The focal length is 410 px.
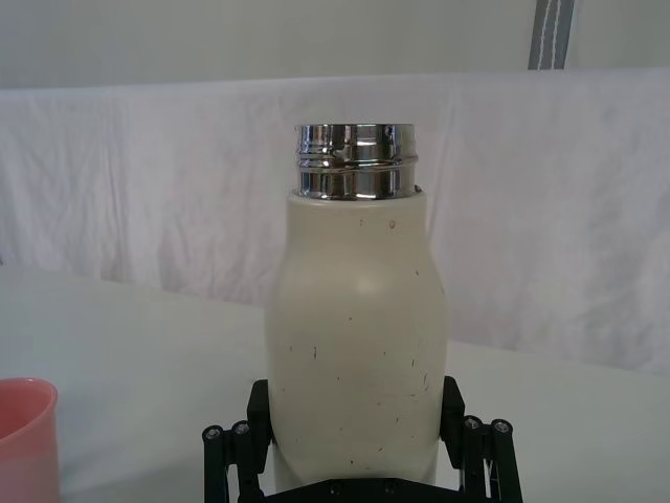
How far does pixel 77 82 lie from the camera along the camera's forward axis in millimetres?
969

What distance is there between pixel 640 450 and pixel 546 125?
1.063ft

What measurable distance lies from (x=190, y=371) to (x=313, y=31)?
65.3 centimetres

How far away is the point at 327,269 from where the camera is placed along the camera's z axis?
12.4cm

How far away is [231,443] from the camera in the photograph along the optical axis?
0.490 ft

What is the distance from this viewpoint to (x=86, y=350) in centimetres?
44.8

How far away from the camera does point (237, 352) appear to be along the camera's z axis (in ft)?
1.471

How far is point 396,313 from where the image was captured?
12.4 centimetres

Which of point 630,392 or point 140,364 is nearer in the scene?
point 630,392

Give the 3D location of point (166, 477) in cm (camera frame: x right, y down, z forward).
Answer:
(-11.7, 14.9, 27.8)

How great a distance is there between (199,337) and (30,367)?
0.539ft

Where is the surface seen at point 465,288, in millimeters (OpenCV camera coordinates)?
(161, 39, 523)

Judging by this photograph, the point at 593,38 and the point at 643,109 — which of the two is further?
the point at 593,38

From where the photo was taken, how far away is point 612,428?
33.0 cm

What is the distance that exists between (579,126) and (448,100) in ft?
0.470

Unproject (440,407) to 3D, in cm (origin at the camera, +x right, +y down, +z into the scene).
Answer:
(3.7, 5.5, 15.1)

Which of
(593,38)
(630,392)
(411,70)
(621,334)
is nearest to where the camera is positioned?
(630,392)

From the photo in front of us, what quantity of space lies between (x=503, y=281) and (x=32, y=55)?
47.17 inches

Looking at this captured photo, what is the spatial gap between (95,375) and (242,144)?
352 mm

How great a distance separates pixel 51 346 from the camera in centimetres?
45.5

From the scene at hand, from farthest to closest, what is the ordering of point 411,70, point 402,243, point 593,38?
1. point 411,70
2. point 593,38
3. point 402,243

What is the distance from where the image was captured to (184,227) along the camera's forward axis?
0.662 meters
